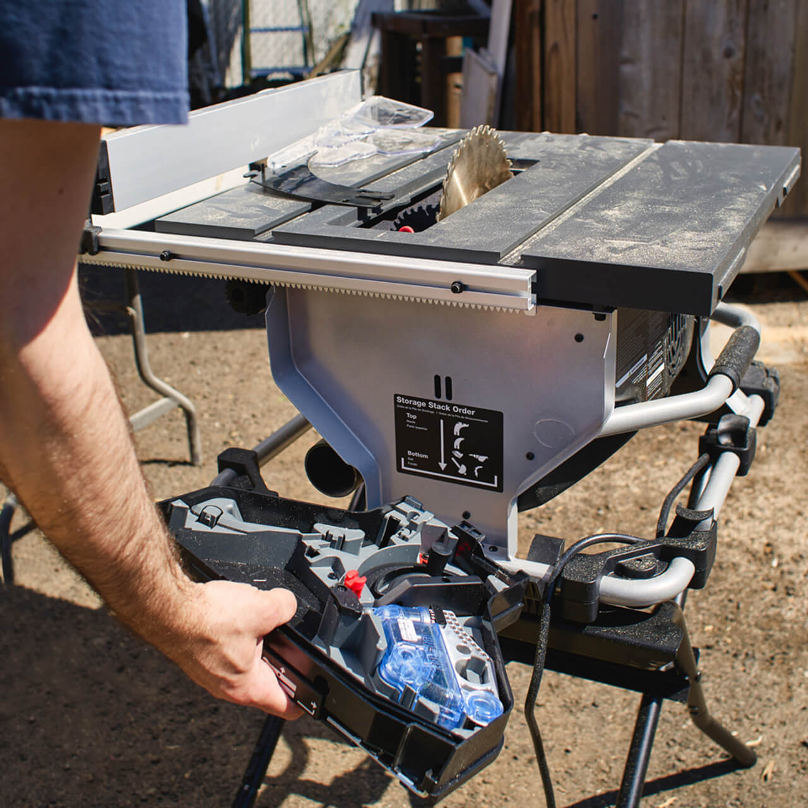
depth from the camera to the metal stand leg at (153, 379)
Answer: 3.33 metres
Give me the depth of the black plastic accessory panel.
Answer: 1.53 metres
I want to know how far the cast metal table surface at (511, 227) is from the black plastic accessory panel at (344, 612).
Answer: 0.50 metres
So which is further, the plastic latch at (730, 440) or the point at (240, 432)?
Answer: the point at (240, 432)
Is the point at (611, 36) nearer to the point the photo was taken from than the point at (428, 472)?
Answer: nope
